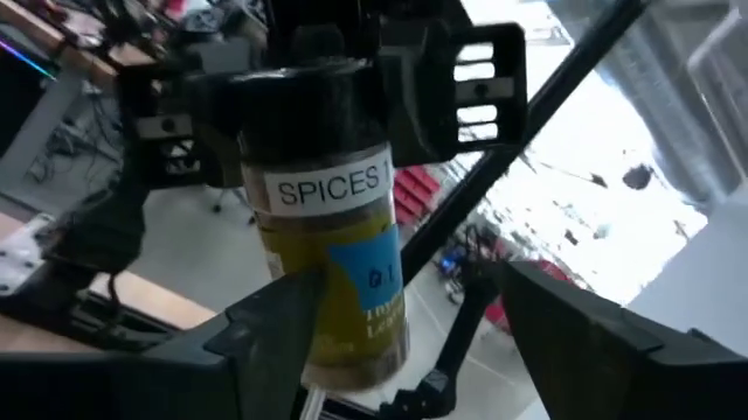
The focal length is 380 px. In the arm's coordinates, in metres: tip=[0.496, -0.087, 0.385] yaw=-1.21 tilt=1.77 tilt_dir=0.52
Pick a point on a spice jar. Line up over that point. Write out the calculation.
Spice jar: pixel (336, 271)
Spot straight below the gripper: (372, 326)
Error right in the picture: about -0.019 m
Error up in the picture: about -0.002 m
Picture right, in the arm's axes = (cos(yaw), sin(yaw)) = (cos(-1.21), sin(-1.21)) = (0.353, -0.936)
Picture up, in the arm's axes = (-sin(yaw), cos(yaw)) = (0.936, 0.353)
Move = error right * picture right + error up * picture up = -0.019 * (0.353, -0.936) + (-0.002) * (0.936, 0.353) = (-0.009, 0.017) m
New position = tip + move = (0.496, -0.087) + (-0.009, 0.017) = (0.487, -0.070) m
Length of the move = sqrt((-0.009)^2 + 0.017^2) = 0.019 m
Lined up to begin with (within 0.02 m)? 0.019 < 0.02, so yes
